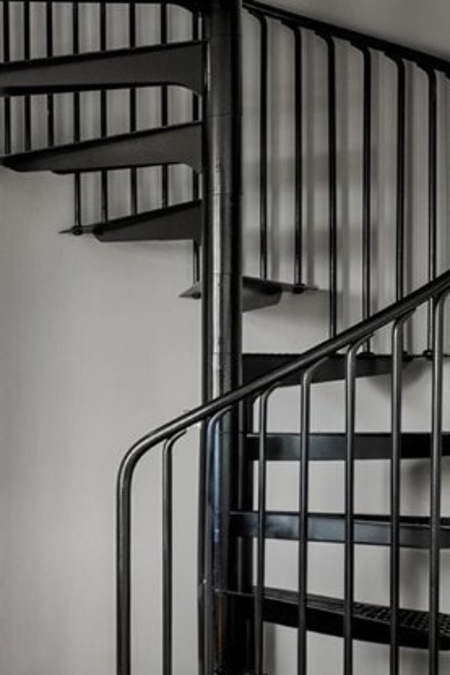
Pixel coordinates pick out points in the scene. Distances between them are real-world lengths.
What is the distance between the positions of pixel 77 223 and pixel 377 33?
1.24 meters

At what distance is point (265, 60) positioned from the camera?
3914mm

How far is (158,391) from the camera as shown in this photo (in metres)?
4.20

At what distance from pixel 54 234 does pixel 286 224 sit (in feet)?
2.88

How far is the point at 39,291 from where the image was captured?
4.27m

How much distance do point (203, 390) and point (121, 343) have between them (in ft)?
2.95

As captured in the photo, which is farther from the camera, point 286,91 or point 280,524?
point 286,91

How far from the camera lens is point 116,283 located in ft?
14.0

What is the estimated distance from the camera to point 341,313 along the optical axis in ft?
12.8

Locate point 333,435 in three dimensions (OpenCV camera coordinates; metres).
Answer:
(0.31, 0.28, 3.33)

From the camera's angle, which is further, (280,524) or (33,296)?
(33,296)

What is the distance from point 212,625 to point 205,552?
0.62 ft

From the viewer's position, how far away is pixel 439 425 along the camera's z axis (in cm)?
289

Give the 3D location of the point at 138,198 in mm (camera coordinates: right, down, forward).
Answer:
(-313, -505, 4234)

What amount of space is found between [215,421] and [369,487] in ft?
2.95

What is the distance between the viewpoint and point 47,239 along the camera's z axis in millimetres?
4283

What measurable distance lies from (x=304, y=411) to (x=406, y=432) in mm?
805

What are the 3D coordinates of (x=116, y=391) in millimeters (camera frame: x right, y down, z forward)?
(-397, 198, 4240)

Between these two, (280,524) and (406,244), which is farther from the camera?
(406,244)

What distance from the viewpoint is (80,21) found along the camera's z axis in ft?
14.1

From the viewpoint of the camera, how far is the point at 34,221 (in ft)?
14.0
